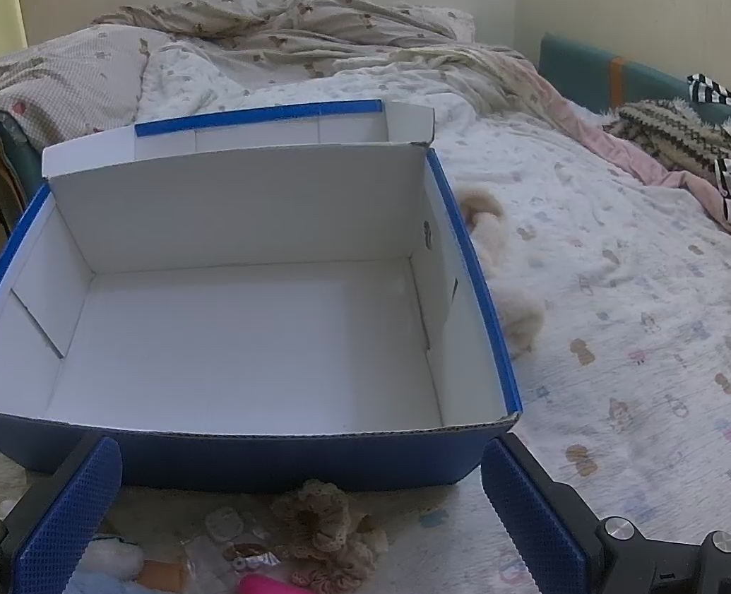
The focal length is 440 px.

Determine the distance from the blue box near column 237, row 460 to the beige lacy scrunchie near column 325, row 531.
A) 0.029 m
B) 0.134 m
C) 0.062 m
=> C) 0.062 m
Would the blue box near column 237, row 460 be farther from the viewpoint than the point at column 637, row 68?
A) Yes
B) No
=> B) No
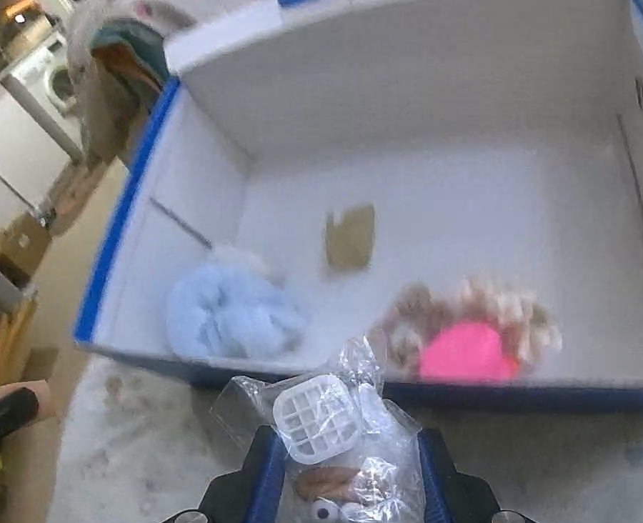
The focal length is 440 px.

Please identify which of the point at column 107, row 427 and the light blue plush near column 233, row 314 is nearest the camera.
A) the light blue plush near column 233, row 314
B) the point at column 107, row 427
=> A) the light blue plush near column 233, row 314
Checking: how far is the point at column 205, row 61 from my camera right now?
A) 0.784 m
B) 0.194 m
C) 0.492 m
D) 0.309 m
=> D) 0.309 m
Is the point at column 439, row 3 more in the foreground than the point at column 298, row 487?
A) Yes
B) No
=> B) No
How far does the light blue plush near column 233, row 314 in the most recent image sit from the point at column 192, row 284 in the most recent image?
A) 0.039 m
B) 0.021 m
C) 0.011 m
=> A) 0.039 m
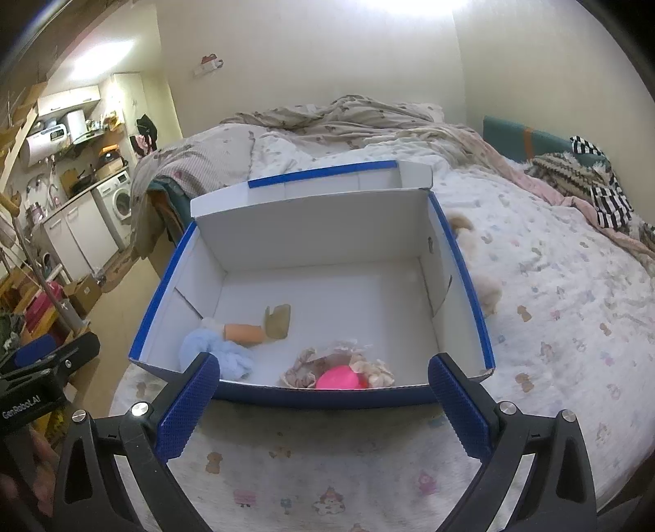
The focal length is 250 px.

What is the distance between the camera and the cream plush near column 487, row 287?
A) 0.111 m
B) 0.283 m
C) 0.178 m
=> B) 0.283 m
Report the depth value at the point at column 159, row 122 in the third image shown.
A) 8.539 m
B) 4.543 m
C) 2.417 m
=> C) 2.417 m
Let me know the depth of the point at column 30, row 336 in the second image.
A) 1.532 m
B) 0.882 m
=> A) 1.532 m
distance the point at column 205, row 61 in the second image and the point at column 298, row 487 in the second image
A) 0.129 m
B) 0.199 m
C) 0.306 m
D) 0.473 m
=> C) 0.306 m
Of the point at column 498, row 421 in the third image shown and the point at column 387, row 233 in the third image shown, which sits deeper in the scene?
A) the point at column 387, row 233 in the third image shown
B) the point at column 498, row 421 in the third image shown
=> A) the point at column 387, row 233 in the third image shown
